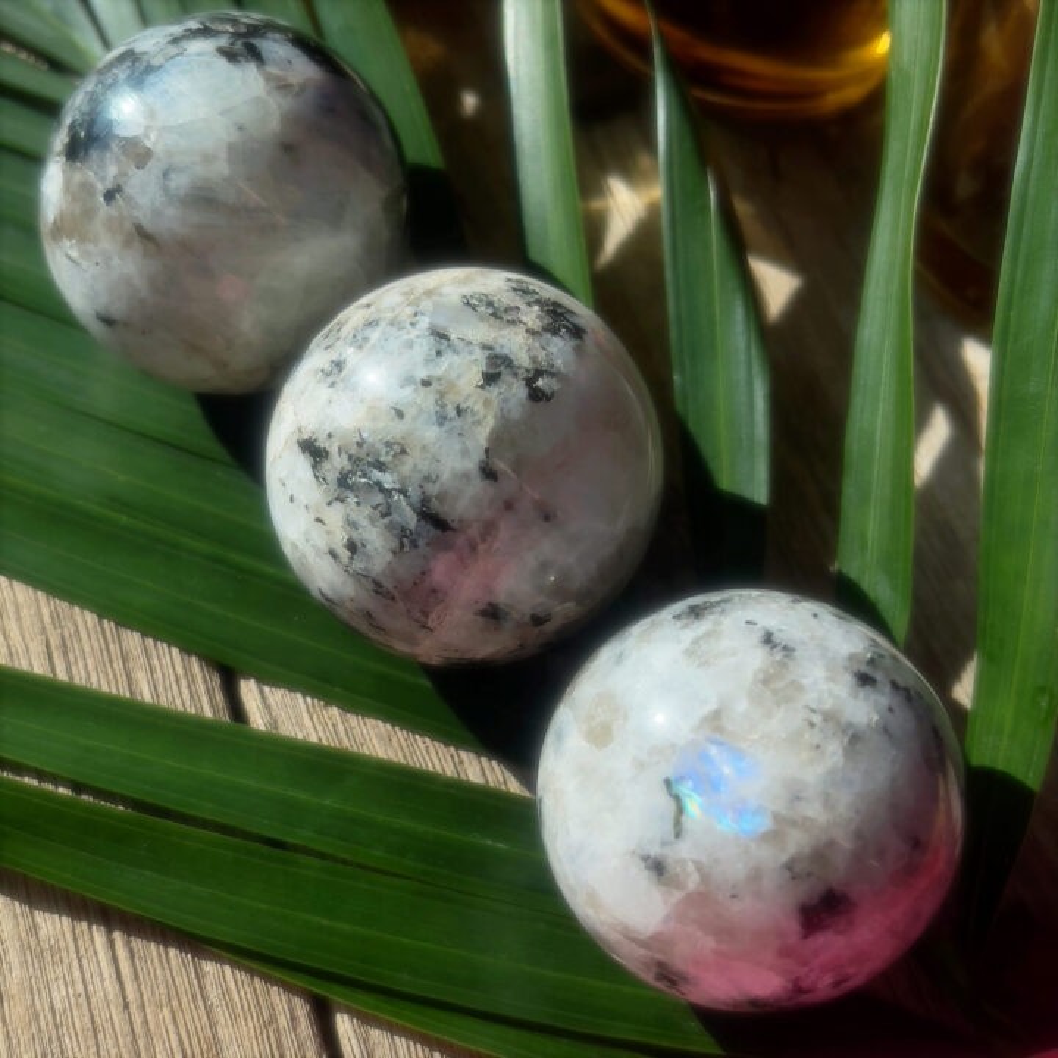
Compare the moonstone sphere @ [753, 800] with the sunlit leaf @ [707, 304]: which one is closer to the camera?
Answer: The moonstone sphere
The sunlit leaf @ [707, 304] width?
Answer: 1.3 cm
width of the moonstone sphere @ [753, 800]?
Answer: 5.6 cm
